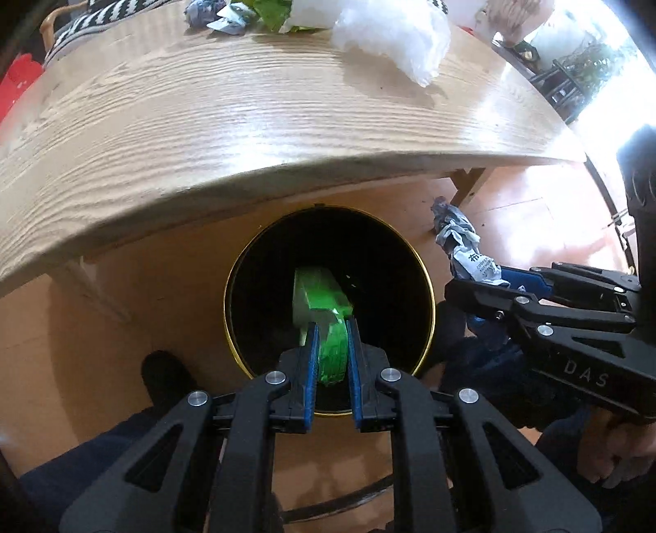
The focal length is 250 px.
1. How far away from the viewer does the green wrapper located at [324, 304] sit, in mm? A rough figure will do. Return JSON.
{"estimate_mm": 118}
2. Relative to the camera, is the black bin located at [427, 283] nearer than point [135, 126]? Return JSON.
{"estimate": false}
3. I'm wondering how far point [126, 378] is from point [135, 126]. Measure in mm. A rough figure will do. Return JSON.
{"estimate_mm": 554}
